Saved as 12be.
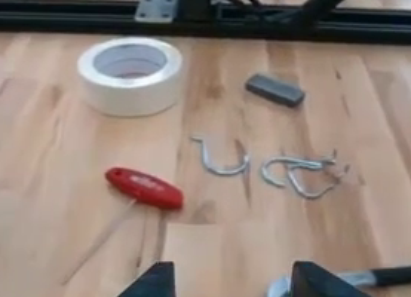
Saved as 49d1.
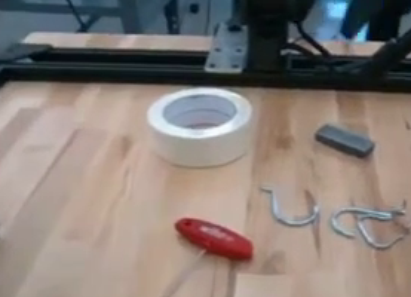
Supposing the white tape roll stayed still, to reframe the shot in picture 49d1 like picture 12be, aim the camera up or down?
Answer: down
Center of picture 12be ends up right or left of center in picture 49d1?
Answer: right
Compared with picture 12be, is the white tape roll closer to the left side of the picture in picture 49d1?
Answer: no
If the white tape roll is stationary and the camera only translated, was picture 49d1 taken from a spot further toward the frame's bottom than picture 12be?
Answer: no
